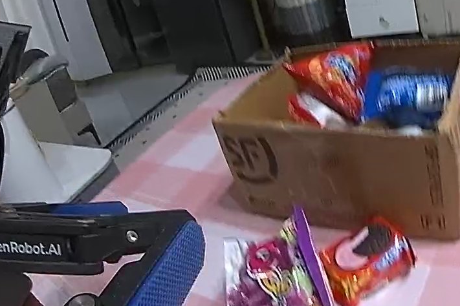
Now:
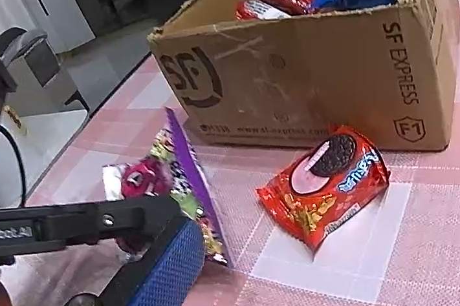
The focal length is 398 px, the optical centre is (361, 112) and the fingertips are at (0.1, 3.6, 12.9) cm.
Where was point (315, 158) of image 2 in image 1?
[356, 240]
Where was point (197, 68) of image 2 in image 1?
[257, 152]
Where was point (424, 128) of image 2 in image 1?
[444, 223]
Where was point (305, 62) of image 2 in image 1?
[355, 165]
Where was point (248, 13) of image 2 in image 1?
[301, 107]
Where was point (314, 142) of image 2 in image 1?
[352, 226]
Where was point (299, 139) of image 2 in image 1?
[339, 221]
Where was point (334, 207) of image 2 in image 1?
[370, 280]
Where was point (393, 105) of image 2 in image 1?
[422, 205]
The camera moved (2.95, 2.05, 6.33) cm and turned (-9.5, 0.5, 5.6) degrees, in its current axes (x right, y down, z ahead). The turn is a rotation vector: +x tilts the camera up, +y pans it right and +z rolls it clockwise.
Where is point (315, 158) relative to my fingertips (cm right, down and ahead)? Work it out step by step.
In image 1: (356, 240)
Lens distortion: small
Corrected for the turn = (356, 240) rotated by (9.5, -0.5, -5.6) degrees = (362, 170)
Disparity in x = 362 - 315 = 47 px
Pixels from centre = 362 - 361 = 1 px
Depth = (focal length · move right - pixels from centre · move ahead) / disparity = (398 · 2.95 - 1 · 6.33) / 47 = (1174.1 - 6.33) / 47 = 1167.77 / 47 = 24.8 cm
Right of the camera = (x - centre x) · depth / focal length = (315 - 361) · 24.8 / 398 = -2.9 cm
Down from the camera = (y - centre y) · depth / focal length = (158 - 112) · 24.8 / 398 = 2.9 cm
From the fingertips = (right, down, depth) - fingertips = (-2.9, 2.9, 24.8) - (0.1, 3.6, 12.9) = (-3.0, -0.7, 11.9) cm
Is that point where the fingertips would close? no
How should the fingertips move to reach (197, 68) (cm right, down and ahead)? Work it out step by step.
In image 1: (257, 152)
Lens distortion: too large to triangulate
Estimated depth ≈ 27.6 cm
Right of the camera ≈ -12.2 cm
Down from the camera ≈ -3.3 cm
From the fingertips = (right, down, depth) - fingertips = (-12.2, -3.3, 27.6) - (0.1, 3.6, 12.9) = (-12.3, -6.9, 14.7) cm
Is that point where the fingertips would close? no
